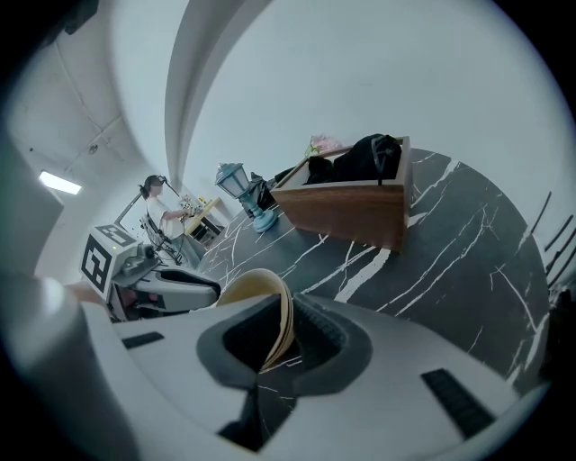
Determine the additional camera distance of the spot at column 243, row 131 over the spot at column 353, row 135. Use cm. Reply in plain English. -> Measured from the camera, the spot at column 243, row 131 sits behind the spot at column 353, row 135 by 22.6 centimeters.
In this picture, how far from the camera is the spot at column 399, row 196, in cm? Reply in plain English. -> Measured from the camera, the spot at column 399, row 196 is 9.5 centimeters away.
The spot at column 348, row 233 vs the spot at column 177, row 185: is the first one farther from the camera? -> no
